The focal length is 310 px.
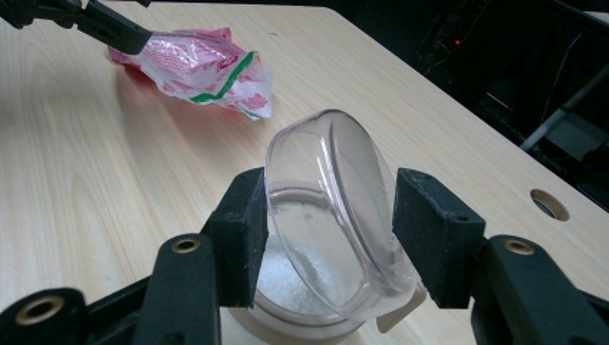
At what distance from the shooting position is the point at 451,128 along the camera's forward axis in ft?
1.48

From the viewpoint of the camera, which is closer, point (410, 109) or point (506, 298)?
point (506, 298)

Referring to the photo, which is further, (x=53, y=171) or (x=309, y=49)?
(x=309, y=49)

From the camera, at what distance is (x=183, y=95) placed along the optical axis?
0.24 meters

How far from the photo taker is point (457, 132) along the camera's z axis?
446 millimetres

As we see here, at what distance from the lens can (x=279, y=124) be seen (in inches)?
13.70

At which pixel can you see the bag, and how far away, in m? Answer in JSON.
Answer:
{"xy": [208, 68], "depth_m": 0.293}

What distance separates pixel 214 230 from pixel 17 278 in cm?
19.1

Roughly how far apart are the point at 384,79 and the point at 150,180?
386 millimetres

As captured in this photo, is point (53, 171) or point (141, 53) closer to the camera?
point (53, 171)

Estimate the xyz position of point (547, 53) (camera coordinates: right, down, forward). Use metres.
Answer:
(1.236, -0.599, 1.570)

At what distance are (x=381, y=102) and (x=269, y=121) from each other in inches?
7.23

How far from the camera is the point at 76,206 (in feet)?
0.73

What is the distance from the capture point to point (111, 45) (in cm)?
21.2

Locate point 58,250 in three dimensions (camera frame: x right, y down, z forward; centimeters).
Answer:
(-15.7, 5.0, 19.8)

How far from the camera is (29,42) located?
1.073 ft

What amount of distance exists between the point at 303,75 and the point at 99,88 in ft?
0.81

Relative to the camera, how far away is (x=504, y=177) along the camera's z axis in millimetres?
400
